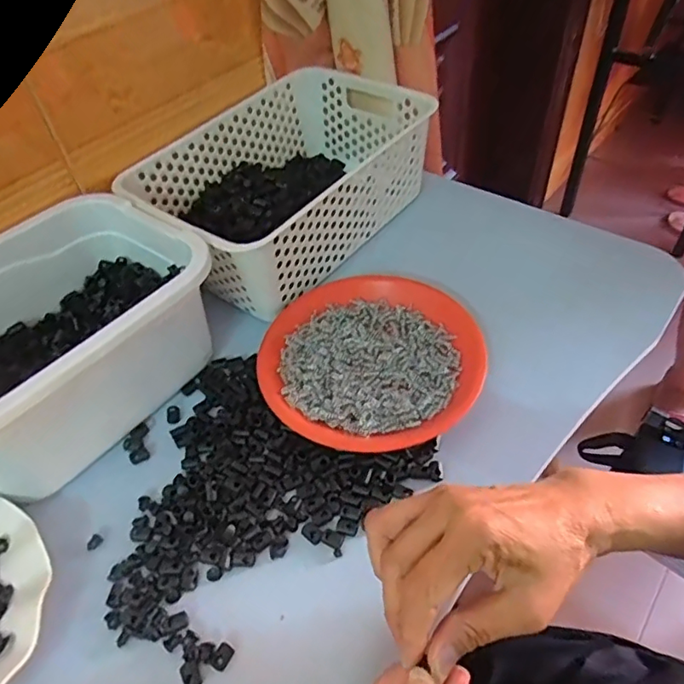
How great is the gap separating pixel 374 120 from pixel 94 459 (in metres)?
0.48

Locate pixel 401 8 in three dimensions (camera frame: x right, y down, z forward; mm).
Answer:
(64, -360, 585)

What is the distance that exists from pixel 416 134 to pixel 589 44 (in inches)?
38.91

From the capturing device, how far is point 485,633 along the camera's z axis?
0.27 metres

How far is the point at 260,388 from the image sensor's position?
46.7 cm

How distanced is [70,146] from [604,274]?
54.8cm

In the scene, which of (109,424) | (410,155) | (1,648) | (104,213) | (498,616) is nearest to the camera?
(498,616)

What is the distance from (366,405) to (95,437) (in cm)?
22.3

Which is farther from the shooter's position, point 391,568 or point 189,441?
point 189,441

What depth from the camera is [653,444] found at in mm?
795

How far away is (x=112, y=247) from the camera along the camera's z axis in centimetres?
53.9

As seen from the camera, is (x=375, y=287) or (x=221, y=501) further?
(x=375, y=287)

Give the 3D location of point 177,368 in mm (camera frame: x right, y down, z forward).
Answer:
(-148, 24, 489)

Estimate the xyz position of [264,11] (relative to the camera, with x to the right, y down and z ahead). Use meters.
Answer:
(-0.083, -0.355, 0.581)

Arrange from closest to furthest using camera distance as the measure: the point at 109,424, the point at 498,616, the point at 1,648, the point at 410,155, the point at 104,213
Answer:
the point at 498,616 < the point at 1,648 < the point at 109,424 < the point at 104,213 < the point at 410,155

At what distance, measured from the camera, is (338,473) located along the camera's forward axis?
0.42 meters

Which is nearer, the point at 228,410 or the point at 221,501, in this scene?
the point at 221,501

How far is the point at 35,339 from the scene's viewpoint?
1.617 feet

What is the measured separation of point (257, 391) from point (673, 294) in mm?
421

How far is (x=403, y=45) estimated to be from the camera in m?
0.61

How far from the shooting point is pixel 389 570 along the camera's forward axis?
0.29 m

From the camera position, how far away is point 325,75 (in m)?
0.64

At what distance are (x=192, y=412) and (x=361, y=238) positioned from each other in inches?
10.08
